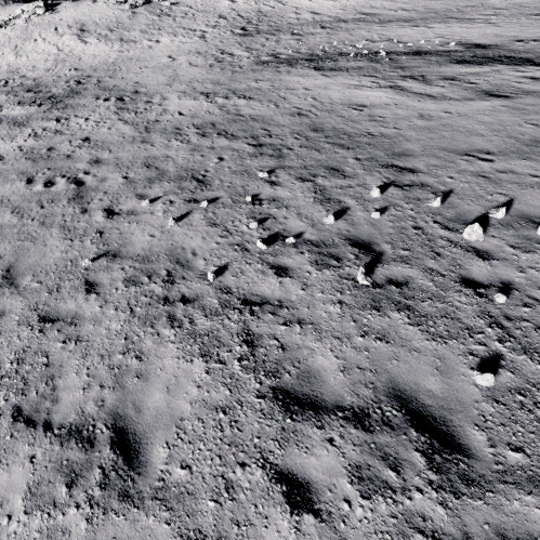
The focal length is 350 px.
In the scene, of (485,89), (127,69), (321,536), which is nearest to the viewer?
(321,536)

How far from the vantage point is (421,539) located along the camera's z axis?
12.2 ft

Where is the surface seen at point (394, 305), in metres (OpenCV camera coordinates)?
(2.23, 0.64, 6.29)

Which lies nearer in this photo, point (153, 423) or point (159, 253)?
point (153, 423)

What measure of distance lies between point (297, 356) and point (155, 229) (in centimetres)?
549

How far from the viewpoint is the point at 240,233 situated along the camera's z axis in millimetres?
8576

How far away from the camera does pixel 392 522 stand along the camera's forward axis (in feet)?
12.6

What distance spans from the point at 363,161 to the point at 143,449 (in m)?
9.88

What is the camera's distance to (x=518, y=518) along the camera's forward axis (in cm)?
378

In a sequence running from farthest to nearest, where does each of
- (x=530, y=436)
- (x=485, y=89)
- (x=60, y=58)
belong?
(x=60, y=58) > (x=485, y=89) > (x=530, y=436)

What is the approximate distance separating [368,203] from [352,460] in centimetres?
644

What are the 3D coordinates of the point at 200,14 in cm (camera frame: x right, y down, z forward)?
(-835, -3063, 4122)

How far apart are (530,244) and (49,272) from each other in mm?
10664

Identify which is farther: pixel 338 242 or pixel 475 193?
pixel 475 193

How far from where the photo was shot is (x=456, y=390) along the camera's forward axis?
16.3 feet

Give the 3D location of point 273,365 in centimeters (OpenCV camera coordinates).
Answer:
(5, 152, 555)

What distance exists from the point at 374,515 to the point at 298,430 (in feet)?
4.16

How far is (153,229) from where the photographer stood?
9103 mm

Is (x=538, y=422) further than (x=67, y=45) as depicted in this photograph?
No

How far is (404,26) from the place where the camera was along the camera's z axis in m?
31.9

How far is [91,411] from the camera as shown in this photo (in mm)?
5211

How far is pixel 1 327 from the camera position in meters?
6.82

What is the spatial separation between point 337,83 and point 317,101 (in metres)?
3.33
